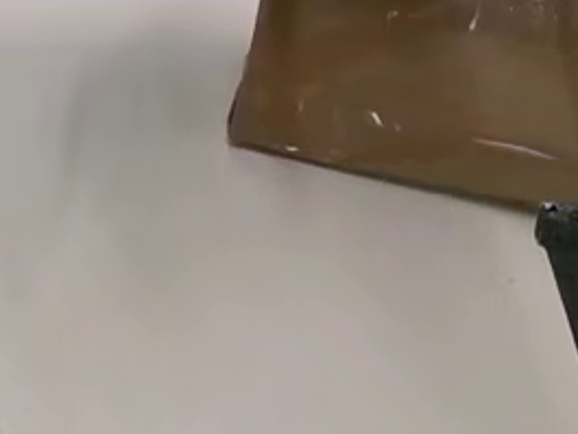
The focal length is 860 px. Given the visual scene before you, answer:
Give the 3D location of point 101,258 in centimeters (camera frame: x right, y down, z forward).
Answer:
(-7.8, 1.7, 35.3)

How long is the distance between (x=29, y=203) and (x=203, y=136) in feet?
0.329

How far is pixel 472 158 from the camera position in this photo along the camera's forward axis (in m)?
0.424

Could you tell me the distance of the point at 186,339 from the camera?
0.331 meters

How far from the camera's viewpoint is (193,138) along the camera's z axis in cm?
42.7

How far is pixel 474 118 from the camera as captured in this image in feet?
1.382

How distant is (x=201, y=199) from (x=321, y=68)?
8.7 cm

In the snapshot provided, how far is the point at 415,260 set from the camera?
39.4 cm

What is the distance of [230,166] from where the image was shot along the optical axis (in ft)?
1.368

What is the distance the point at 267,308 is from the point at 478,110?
148mm

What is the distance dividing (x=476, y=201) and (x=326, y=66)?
10.0 cm

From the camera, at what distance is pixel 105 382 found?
1.004ft

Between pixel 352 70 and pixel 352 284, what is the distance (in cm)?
10.8

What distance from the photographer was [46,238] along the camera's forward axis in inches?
14.00

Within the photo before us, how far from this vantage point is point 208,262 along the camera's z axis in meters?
0.366

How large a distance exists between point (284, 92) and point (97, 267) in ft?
0.437

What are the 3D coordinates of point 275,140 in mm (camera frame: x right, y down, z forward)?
(-7, -38, 427)

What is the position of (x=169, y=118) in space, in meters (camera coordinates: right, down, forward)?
(-0.062, -0.051, 0.436)
